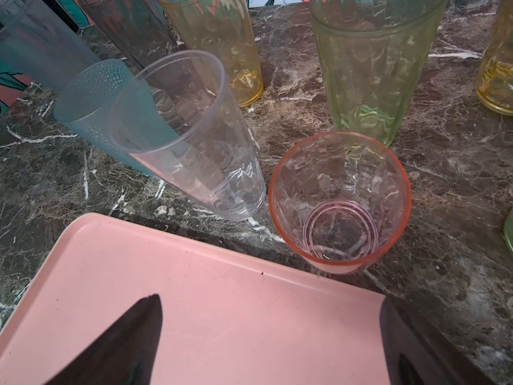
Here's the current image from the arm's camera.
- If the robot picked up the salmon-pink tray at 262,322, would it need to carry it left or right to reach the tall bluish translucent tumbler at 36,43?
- left
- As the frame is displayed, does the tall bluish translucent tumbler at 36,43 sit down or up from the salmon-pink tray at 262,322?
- up
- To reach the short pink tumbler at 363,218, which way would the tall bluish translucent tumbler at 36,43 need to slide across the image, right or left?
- right
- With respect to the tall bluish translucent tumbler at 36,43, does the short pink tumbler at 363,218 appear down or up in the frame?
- down
